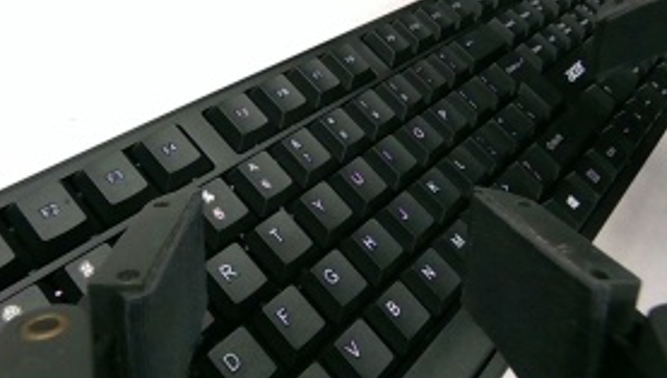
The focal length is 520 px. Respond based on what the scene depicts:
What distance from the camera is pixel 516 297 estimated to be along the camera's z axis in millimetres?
87

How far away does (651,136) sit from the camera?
27.3cm

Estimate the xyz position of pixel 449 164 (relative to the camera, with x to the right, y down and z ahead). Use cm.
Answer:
(4.2, -0.9, 19.6)

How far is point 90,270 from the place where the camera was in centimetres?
12.4

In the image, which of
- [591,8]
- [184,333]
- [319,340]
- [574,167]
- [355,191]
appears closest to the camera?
[184,333]

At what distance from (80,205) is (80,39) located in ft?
0.288

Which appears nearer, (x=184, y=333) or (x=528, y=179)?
(x=184, y=333)

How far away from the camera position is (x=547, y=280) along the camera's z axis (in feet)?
0.258

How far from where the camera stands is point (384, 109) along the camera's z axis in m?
0.197

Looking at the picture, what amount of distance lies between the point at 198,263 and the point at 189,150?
0.063 meters

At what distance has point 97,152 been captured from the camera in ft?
0.473

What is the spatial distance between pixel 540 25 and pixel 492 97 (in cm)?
8.5

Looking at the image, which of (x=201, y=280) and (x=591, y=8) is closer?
(x=201, y=280)

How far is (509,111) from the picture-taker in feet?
0.752

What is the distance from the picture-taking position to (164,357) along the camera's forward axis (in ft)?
0.252

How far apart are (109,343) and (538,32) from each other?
27.5 cm

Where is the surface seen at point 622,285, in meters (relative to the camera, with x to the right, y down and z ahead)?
(0.037, 0.012, 0.070)

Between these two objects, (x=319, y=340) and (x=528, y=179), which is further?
(x=528, y=179)

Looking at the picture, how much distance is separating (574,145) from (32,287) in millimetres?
214

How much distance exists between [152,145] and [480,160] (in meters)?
0.121

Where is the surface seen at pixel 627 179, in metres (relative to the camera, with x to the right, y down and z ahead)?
(0.131, -0.004, 0.244)

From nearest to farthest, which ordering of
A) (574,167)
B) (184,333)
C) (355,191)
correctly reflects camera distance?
(184,333) → (355,191) → (574,167)

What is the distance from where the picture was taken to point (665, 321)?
6.7cm
